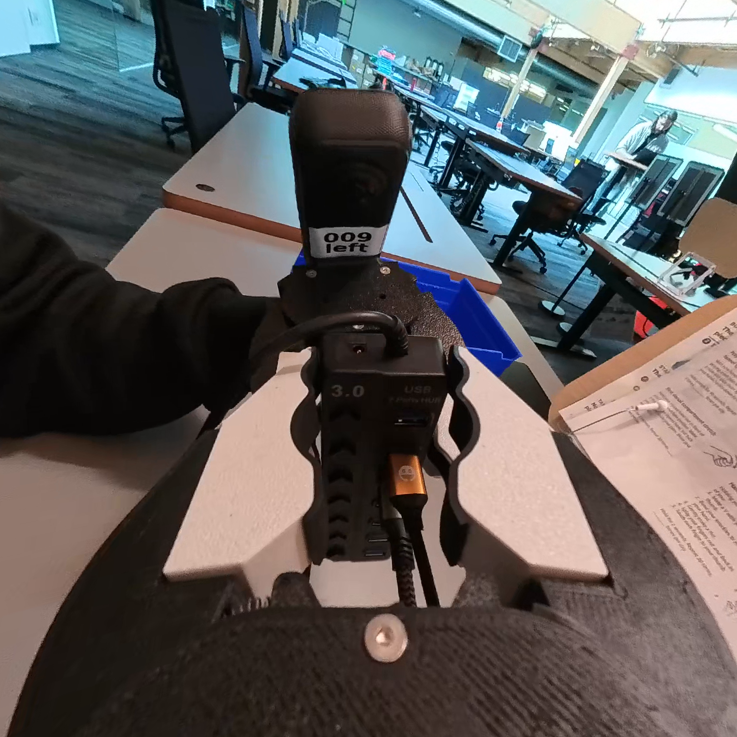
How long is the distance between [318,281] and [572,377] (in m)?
2.508

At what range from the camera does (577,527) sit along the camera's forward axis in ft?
0.214

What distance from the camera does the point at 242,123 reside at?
1.291 m

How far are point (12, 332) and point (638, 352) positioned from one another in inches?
22.09

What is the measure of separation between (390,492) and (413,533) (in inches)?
0.68

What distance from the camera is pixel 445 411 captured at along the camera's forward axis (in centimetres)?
16.2

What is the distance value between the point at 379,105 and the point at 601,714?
16.5cm

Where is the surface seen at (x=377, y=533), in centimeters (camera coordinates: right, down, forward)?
(0.5, 7.8, 16.9)

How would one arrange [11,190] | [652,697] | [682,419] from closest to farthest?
[652,697] < [682,419] < [11,190]

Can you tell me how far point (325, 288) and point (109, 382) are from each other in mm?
216

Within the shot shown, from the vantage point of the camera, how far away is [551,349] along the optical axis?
2.519 metres

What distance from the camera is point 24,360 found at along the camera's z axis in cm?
29.1

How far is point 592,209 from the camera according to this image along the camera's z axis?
189.23 inches

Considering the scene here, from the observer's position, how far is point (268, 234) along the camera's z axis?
772 mm

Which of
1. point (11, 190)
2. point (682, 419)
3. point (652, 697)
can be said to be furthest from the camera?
point (11, 190)

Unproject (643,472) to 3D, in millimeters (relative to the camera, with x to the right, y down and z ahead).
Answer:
(249, 95, 315)

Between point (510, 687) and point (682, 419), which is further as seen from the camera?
point (682, 419)

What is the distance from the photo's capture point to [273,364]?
16.9 centimetres

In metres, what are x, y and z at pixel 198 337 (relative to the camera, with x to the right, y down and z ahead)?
(-0.125, -0.022, 0.281)

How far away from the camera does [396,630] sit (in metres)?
0.050

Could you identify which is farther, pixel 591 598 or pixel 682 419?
pixel 682 419

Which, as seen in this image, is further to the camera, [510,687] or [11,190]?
[11,190]

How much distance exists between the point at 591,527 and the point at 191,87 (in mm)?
1395
